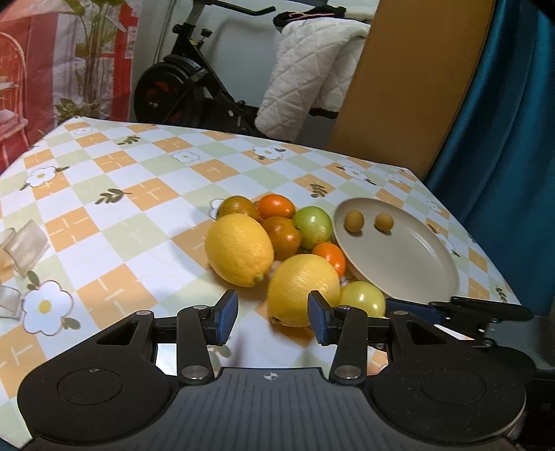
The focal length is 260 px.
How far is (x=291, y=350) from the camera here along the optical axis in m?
0.193

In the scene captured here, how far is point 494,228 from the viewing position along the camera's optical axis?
463 millimetres

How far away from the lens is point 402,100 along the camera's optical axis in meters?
0.569

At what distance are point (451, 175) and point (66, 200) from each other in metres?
0.855

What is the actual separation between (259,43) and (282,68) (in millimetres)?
550

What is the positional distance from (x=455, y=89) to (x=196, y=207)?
716 mm

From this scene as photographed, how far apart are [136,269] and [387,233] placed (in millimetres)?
322

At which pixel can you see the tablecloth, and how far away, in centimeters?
[114,222], 24.1 centimeters

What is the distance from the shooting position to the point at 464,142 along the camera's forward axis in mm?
538

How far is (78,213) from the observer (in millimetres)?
233

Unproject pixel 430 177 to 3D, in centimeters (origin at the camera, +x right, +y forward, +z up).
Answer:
(47.2, 65.2, 16.9)

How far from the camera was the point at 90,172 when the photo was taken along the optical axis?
29.1 centimetres

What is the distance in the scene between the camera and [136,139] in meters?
0.390

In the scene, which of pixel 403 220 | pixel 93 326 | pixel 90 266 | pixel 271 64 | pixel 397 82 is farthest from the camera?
pixel 271 64

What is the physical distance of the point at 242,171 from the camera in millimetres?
384

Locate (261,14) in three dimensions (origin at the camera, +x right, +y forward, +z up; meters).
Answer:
(-0.051, 0.925, 1.073)

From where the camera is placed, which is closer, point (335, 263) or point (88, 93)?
point (335, 263)

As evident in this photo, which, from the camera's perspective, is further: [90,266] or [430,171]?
[430,171]
